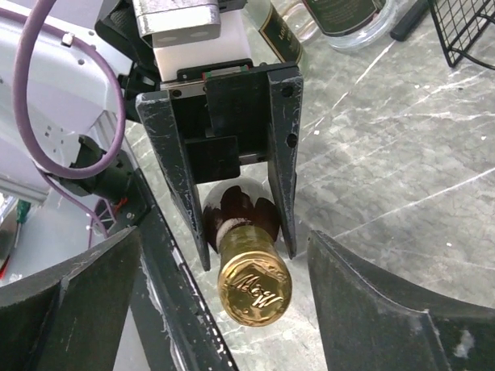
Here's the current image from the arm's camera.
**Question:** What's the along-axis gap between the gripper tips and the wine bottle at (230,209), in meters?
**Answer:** For the fingertips to be even with the wine bottle at (230,209), the arm must advance 0.060m.

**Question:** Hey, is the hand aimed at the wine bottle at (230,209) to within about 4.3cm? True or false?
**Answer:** False.

